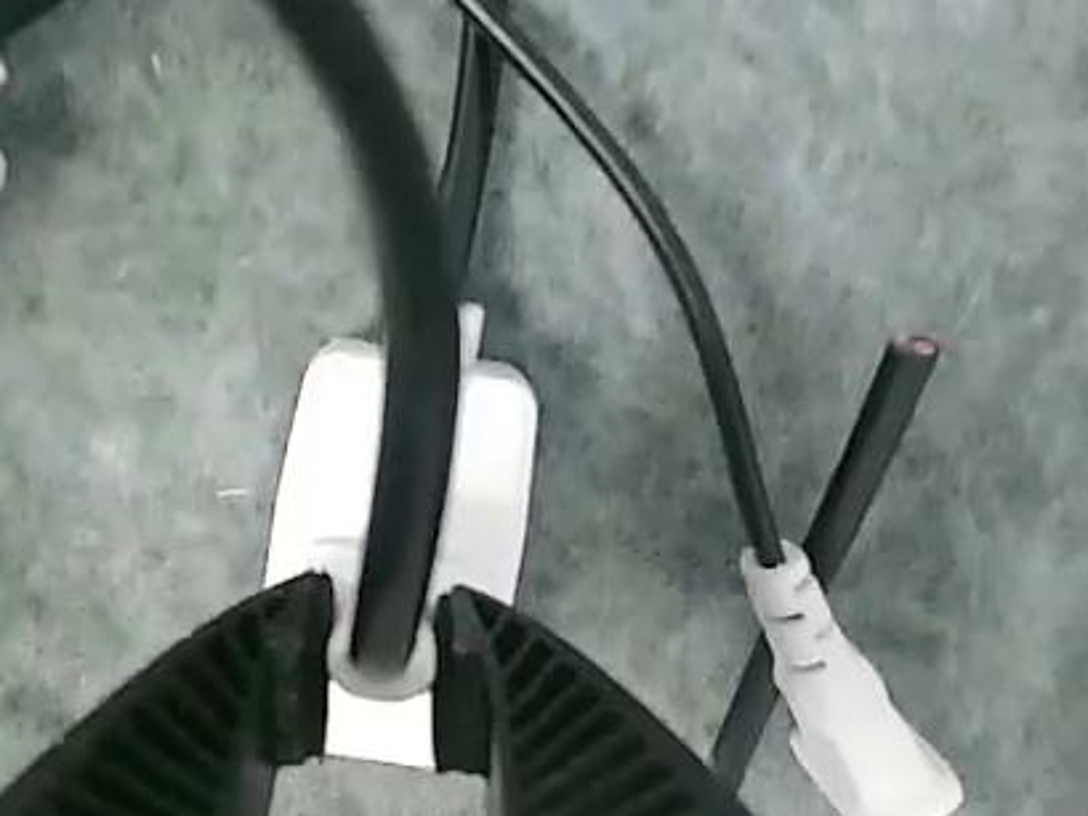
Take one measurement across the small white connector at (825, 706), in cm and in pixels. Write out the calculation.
Physical span ≈ 1.2 cm
Endpoints: (790, 731), (875, 672)
Span in pixels = sqrt((875 - 790)^2 + (731 - 672)^2) = 103 px
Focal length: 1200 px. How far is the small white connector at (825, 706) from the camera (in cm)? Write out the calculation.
Distance from the camera = focal length * physical span / span in pixels = 1200 * 1.2 / 103 = 14.0 cm
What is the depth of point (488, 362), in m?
0.139
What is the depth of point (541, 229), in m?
0.139
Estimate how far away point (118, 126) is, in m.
0.135
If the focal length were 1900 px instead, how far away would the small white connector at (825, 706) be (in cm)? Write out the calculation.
Distance from the camera = focal length * physical span / span in pixels = 1900 * 1.2 / 103 = 22.1 cm
